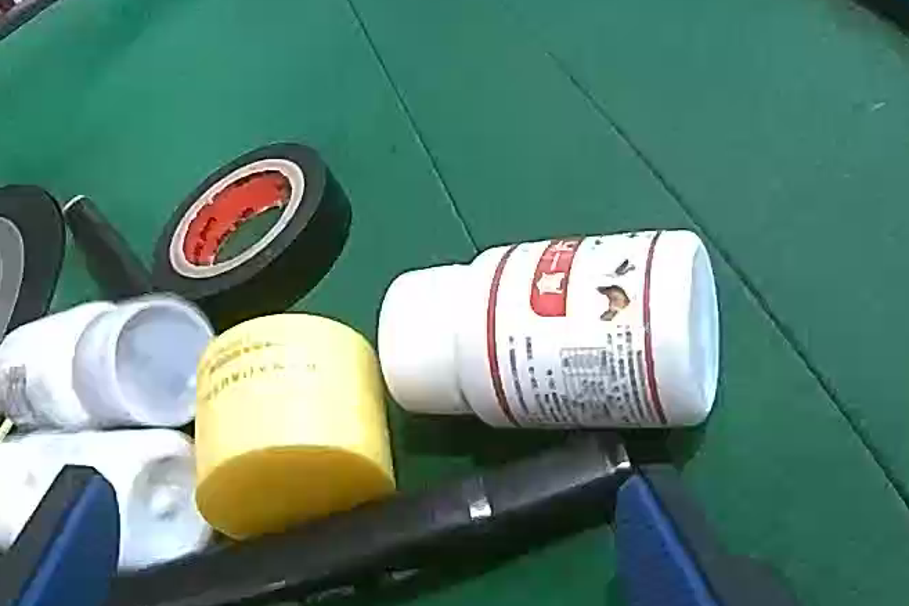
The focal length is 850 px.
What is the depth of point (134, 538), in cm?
16.8
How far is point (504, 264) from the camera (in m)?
0.158
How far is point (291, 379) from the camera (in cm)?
16.3
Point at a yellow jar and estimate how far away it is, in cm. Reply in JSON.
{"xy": [292, 410], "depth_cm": 15.8}
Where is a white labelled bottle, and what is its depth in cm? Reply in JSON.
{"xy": [555, 334], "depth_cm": 14.6}
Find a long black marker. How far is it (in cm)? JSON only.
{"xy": [347, 562], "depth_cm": 15.0}
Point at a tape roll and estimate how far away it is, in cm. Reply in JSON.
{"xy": [258, 223], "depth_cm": 25.1}
